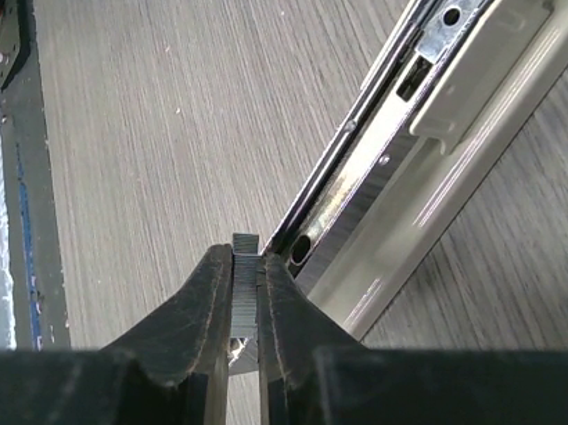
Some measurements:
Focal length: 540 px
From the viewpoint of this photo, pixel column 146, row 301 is 27.6 cm away.
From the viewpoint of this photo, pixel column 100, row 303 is 31.7 cm away.
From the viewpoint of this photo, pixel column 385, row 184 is 13.4 cm away.
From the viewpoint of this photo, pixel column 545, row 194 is 13.1 cm away.
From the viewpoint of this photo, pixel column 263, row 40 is 20.9 cm away.
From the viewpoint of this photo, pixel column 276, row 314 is 9.7 cm away.
